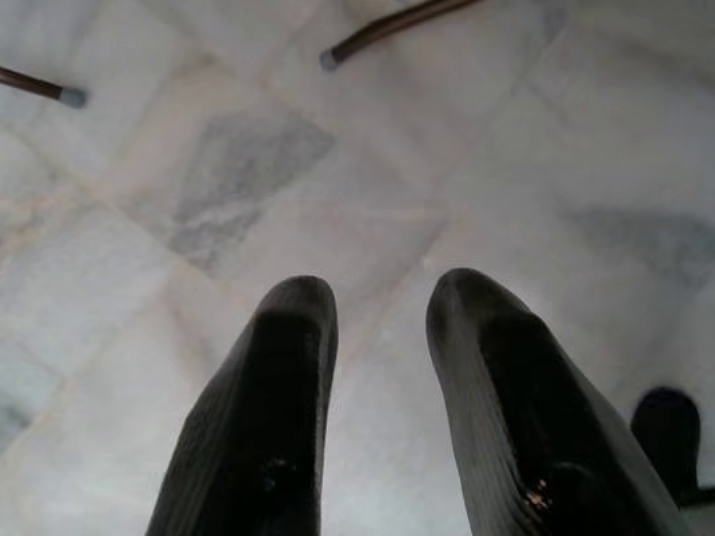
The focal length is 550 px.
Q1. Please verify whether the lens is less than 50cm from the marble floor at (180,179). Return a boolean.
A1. False

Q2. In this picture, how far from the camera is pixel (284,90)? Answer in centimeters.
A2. Looks like 73.6cm.

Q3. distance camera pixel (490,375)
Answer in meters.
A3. Roughly 0.067m from the viewpoint.

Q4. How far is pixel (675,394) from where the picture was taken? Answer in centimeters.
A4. 62.9cm or so.

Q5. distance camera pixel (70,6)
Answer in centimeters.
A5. Roughly 80.5cm from the viewpoint.

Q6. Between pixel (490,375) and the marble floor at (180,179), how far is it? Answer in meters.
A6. They're about 0.728m apart.

